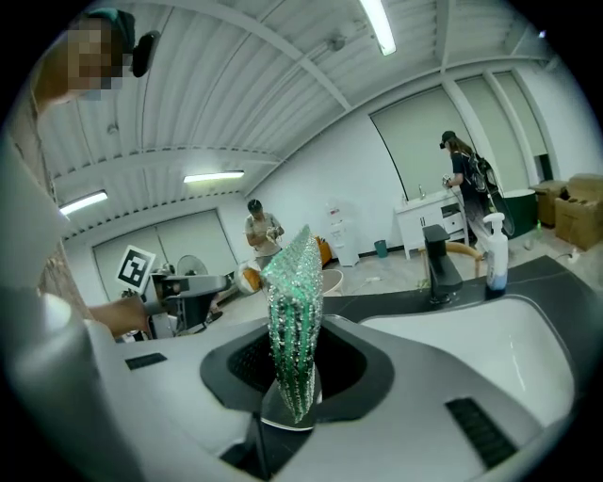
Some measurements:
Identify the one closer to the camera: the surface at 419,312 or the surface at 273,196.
the surface at 419,312
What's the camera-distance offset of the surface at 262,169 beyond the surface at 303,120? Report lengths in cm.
137 centimeters
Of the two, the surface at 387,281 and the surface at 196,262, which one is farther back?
the surface at 196,262
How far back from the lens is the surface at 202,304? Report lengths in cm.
22 centimeters
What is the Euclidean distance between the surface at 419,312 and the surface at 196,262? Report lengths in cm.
336 centimeters
